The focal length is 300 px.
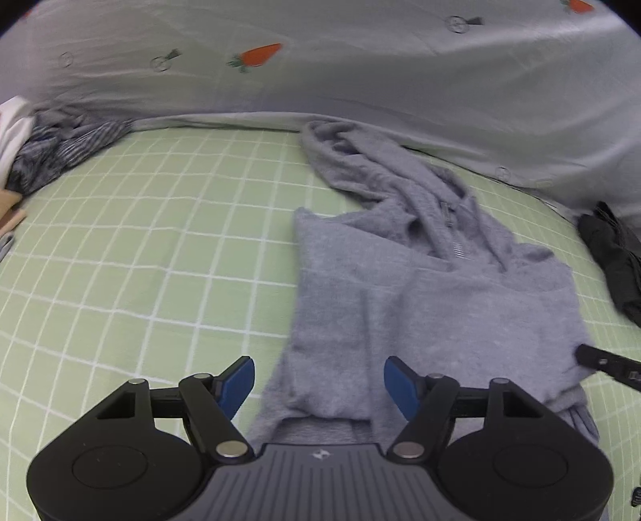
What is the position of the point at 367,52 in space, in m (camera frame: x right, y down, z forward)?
(0.065, -0.305, 0.288)

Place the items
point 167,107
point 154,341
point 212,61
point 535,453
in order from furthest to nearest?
point 167,107
point 212,61
point 154,341
point 535,453

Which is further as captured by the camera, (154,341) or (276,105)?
(276,105)

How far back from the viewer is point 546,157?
1.210 ft

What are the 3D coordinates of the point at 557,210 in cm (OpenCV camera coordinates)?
(48.6, -16.5, 44.3)

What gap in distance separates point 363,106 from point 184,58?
26.2cm

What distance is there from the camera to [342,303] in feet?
0.682

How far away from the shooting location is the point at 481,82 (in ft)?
0.984

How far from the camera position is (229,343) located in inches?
8.06

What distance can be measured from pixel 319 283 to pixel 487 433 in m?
0.158

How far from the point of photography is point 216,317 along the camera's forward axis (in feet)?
0.705

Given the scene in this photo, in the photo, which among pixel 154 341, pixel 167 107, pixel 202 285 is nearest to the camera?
pixel 154 341

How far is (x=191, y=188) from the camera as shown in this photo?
29.2 cm

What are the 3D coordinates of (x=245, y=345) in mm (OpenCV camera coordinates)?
(-51, 38, 206)

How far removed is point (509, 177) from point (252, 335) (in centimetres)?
50.6

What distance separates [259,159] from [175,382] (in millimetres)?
276

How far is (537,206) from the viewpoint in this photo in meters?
0.431

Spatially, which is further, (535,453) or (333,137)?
(333,137)

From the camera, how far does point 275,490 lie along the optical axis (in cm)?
4.8

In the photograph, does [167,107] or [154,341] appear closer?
[154,341]

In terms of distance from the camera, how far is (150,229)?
251 mm

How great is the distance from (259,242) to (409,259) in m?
0.134

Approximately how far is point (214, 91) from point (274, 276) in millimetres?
303
